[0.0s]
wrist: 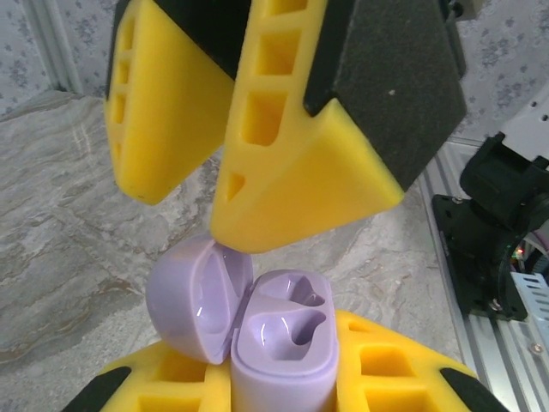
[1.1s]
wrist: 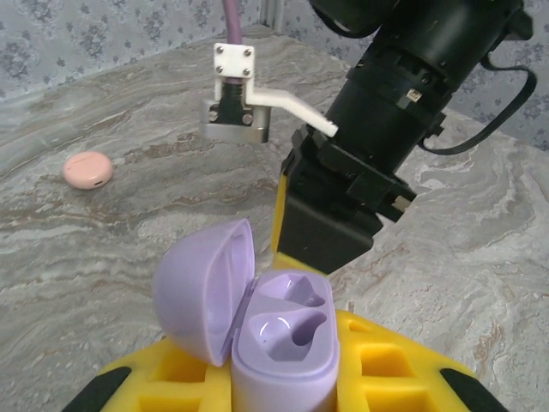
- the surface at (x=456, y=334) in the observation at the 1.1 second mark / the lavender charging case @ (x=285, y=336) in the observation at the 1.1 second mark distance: 30.8 cm
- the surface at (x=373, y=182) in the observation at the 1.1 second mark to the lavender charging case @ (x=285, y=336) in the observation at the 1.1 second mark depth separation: 10.9 cm
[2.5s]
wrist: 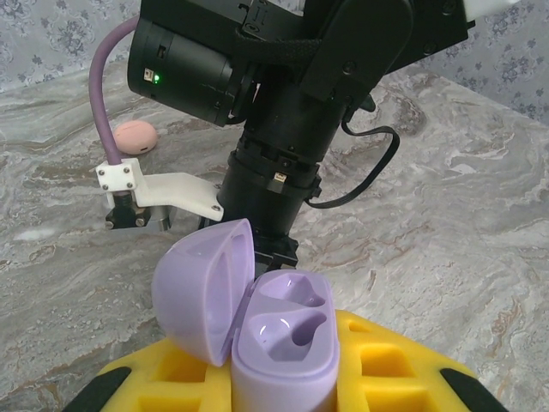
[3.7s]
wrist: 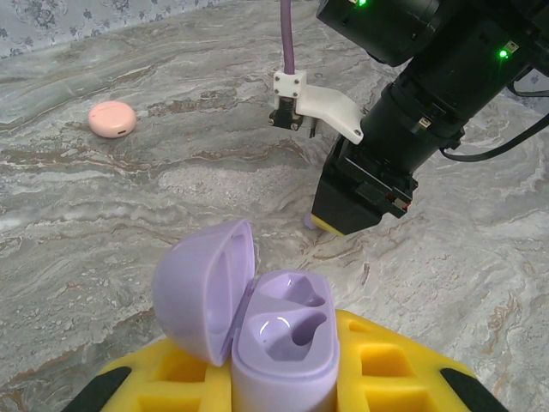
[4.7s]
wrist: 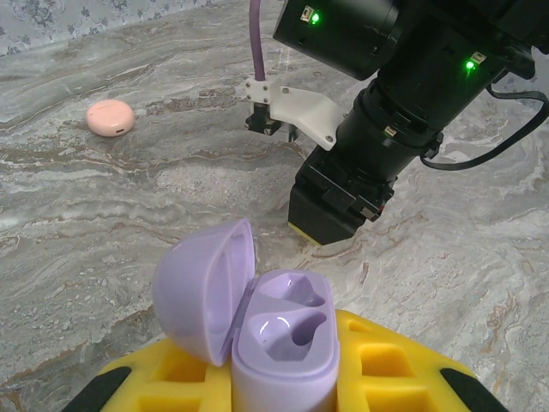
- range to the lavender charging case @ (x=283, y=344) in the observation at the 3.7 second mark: 6.4 cm
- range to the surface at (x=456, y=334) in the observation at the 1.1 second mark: 30.6 cm
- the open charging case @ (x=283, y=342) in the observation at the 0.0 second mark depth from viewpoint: 6.2 cm
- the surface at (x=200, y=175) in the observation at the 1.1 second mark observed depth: 40.4 cm
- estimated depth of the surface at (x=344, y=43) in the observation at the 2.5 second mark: 15.4 cm
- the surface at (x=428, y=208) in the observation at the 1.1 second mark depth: 41.5 cm
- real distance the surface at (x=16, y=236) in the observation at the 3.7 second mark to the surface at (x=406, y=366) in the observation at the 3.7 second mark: 32.5 cm
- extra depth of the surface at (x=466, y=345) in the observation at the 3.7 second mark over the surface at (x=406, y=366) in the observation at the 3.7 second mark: 21.4 cm
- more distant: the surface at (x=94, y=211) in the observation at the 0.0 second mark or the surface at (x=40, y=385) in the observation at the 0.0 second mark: the surface at (x=94, y=211) in the observation at the 0.0 second mark
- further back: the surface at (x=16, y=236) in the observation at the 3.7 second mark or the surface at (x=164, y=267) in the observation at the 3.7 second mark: the surface at (x=16, y=236) in the observation at the 3.7 second mark
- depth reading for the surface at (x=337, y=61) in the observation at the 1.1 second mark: 67.0 cm
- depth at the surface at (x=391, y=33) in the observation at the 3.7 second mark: 18.1 cm
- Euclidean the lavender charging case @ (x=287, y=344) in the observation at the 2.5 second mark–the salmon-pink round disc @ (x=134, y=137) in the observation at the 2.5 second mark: 38.1 cm
